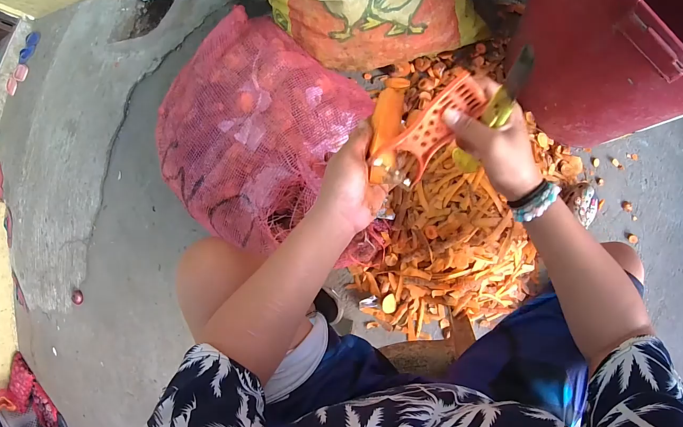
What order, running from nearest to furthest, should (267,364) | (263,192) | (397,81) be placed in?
(267,364) → (263,192) → (397,81)

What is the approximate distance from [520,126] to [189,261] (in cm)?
37.1

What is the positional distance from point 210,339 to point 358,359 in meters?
0.202

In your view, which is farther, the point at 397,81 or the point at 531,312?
the point at 397,81

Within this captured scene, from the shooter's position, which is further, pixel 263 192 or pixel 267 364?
pixel 263 192

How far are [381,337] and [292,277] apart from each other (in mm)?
554

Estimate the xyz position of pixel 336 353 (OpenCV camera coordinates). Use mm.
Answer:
(-8, 175, 384)

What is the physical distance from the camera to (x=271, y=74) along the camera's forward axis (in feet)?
2.081

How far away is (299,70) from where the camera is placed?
0.643m

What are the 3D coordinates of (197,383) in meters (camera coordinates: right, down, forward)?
(-0.116, 0.131, 0.213)

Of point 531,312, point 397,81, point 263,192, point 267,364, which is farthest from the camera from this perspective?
point 397,81

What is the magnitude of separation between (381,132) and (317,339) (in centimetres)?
25.3

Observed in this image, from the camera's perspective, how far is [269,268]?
300mm

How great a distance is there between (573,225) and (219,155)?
2.086ft

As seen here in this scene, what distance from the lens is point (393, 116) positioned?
1.040 feet

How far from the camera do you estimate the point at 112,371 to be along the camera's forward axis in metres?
1.017

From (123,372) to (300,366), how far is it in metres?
1.179

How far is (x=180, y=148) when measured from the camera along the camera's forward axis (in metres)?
0.651

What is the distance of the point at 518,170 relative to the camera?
251 mm

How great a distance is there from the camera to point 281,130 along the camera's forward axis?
0.617 metres

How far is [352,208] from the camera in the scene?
30.2cm

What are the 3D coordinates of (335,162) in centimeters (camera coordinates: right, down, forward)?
(-0.5, -4.7, 30.1)
